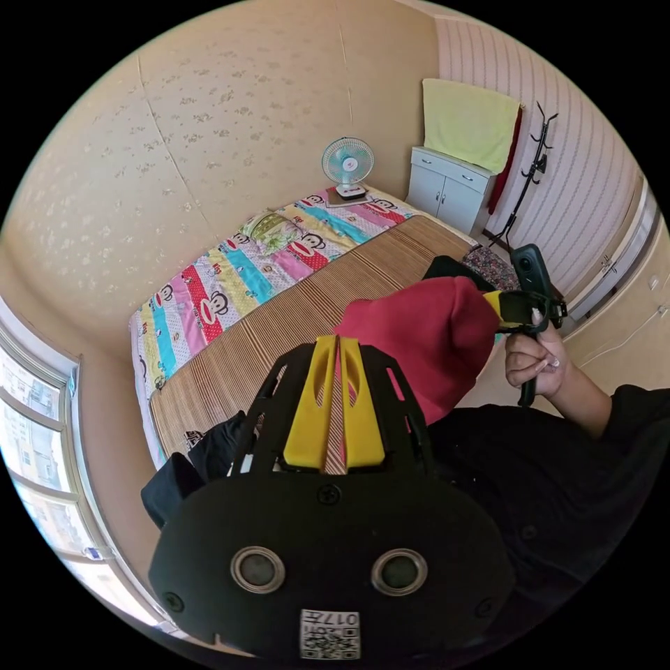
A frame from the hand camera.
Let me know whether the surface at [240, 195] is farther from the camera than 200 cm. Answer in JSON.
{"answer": false}
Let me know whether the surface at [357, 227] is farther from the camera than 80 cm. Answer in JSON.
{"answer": true}
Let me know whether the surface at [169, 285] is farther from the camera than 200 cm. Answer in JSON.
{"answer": false}
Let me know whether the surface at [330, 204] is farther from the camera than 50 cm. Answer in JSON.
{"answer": true}
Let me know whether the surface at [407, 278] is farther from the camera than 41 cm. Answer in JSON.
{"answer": true}
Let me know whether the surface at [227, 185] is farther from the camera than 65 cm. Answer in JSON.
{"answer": true}
